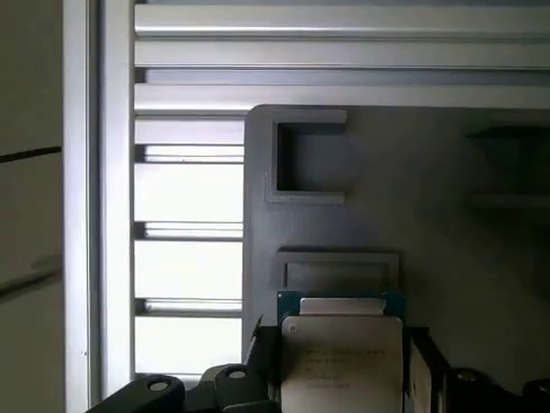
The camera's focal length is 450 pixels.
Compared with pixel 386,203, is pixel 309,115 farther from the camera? no
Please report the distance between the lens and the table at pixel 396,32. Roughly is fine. 0.22 m, roughly.
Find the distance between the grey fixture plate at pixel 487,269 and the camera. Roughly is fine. Maybe 0.21 m.
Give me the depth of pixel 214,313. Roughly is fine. Somewhere near 0.23 m.
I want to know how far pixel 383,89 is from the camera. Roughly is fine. Roughly 0.22 m.
